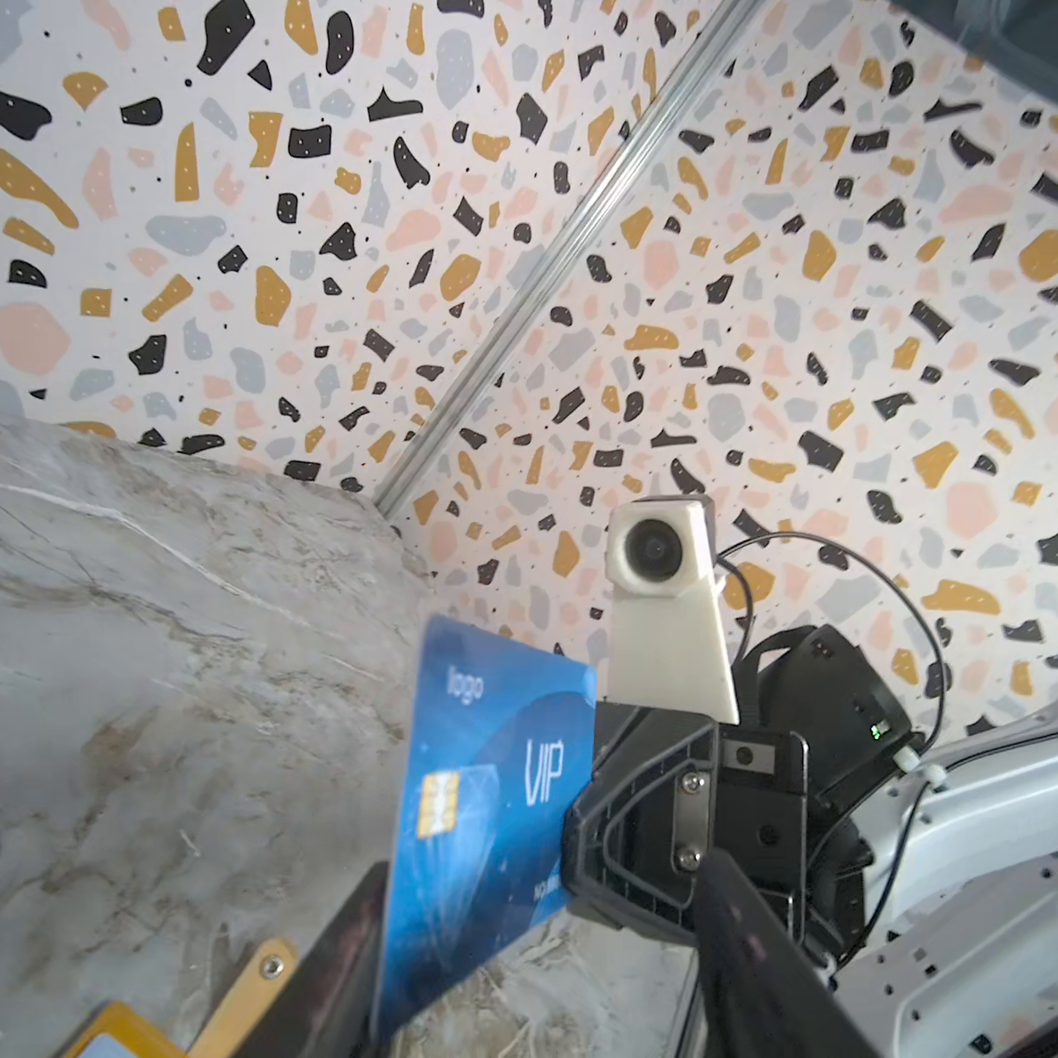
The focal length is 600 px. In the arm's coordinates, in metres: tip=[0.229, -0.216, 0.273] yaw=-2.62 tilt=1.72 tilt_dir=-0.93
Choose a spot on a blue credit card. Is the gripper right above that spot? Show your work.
Blue credit card: at (502, 711)
Going straight down, the gripper lands at: (476, 975)
Gap right in the picture ≈ -0.017 m, ignoring height (the point only appears right of the landing spot because of the viewpoint)
Gap up in the picture ≈ 0.025 m
Picture right, in the arm's axes = (cos(yaw), sin(yaw)) = (cos(-2.62), sin(-2.62)) = (-0.867, -0.498)
Picture up, in the arm's axes = (-sin(yaw), cos(yaw)) = (0.498, -0.867)
Move = gap right × picture right + gap up × picture up = -0.017 × (-0.867, -0.498) + 0.025 × (0.498, -0.867) = (0.027, -0.013) m
Goal = tip + move = (0.229, -0.216) + (0.027, -0.013) = (0.256, -0.229) m
Length of the move = √(0.027² + (-0.013)²) = 0.030 m
Lined up (within 0.02 m)? 0.030 ≥ 0.02, so no
